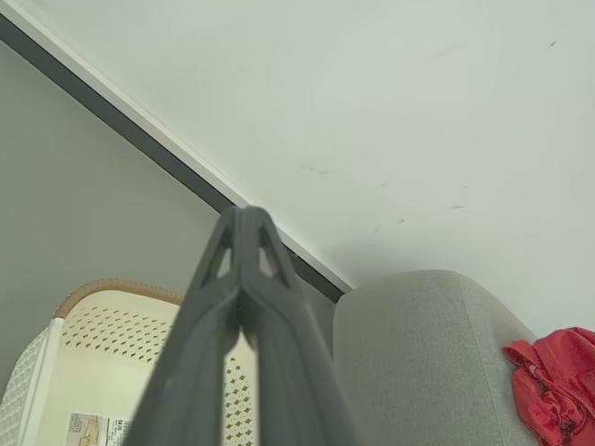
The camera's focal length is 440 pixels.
Determine the distance from the point at (420,218) to the point at (553,299). [inches]
=> 14.4
Determine the distance from the point at (92,196) to the point at (539,40). [inches]
=> 25.9
Determine the distance from the point at (121,118) to the point at (445,244). [inches]
=> 24.7
Is the camera more than 16 inches away from the point at (445,244)?
=> yes
How far off is the point at (92,196) from whoever took this picture? [inches]
=> 24.1
In this picture, how far from the camera is the point at (121,118)? [inches]
=> 26.9
